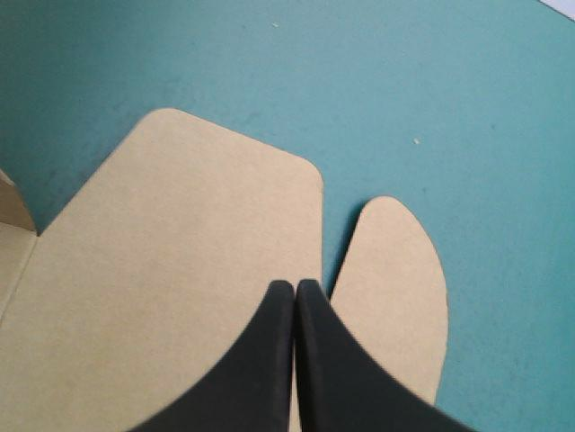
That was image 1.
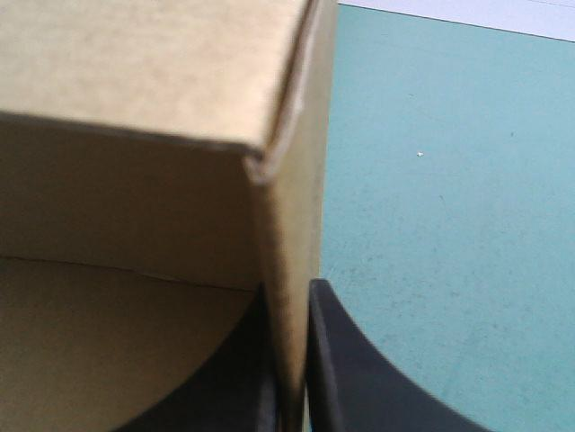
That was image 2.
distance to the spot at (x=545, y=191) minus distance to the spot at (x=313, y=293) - 20.4 cm.
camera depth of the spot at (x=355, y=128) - 34.1 cm.
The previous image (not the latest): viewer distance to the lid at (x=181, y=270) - 28.1 cm.
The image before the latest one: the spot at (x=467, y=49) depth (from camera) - 37.7 cm.
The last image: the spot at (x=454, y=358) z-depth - 24.0 cm.
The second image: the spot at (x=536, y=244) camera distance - 28.5 cm.
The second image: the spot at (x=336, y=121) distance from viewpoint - 34.4 cm.
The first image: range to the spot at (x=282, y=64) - 32.0 cm.
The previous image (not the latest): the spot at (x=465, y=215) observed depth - 35.4 cm.
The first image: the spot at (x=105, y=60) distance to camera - 28.2 cm.
